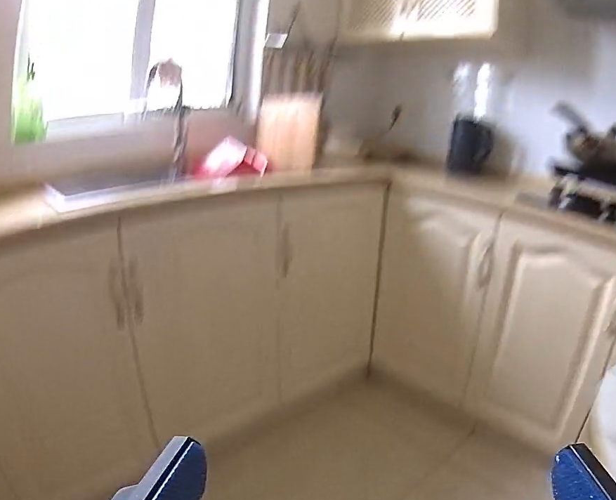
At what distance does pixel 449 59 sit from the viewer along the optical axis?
1.76 m

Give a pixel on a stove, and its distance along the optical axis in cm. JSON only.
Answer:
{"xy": [605, 192], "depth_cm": 90.2}

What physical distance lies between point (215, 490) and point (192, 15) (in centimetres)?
155.2

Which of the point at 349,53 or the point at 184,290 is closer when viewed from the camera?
the point at 184,290

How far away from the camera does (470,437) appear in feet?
3.29

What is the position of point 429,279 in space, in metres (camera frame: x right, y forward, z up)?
(0.376, 1.347, -0.087)

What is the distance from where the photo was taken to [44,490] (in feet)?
2.59

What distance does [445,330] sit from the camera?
131.8 centimetres

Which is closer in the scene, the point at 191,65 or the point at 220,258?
the point at 220,258

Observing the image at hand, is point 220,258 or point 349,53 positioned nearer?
point 220,258

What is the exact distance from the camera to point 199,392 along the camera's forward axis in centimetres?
111.7

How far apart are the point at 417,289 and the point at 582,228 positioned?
0.57 meters

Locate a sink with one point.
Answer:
(108,184)

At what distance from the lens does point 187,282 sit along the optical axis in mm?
1029

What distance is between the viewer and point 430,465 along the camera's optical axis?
0.91 meters

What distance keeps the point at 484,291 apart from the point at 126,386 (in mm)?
997

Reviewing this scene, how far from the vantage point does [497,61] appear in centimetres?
161.1

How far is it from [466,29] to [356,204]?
2.593 feet

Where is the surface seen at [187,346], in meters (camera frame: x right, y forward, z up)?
(-0.303, 1.064, -0.229)
